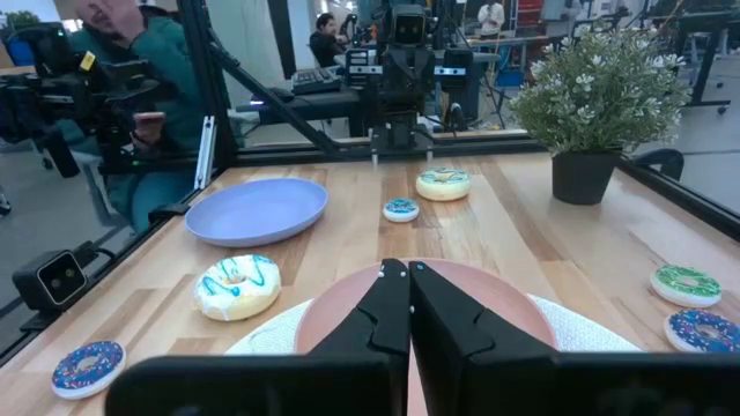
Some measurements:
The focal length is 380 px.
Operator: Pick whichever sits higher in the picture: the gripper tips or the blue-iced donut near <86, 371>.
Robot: the gripper tips
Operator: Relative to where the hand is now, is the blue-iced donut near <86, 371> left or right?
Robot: left
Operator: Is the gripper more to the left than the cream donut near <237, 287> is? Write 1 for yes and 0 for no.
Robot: 0
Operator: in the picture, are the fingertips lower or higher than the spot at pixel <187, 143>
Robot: lower
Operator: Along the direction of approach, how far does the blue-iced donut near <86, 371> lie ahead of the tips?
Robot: 0.130 metres
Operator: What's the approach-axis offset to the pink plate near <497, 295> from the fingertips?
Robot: 0.188 metres
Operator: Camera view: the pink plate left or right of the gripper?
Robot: right
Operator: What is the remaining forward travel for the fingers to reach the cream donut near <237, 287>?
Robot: 0.207 metres
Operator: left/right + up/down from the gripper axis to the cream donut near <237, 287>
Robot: left by 0.136 metres and down by 0.134 metres
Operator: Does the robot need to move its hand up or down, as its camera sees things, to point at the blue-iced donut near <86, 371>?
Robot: down
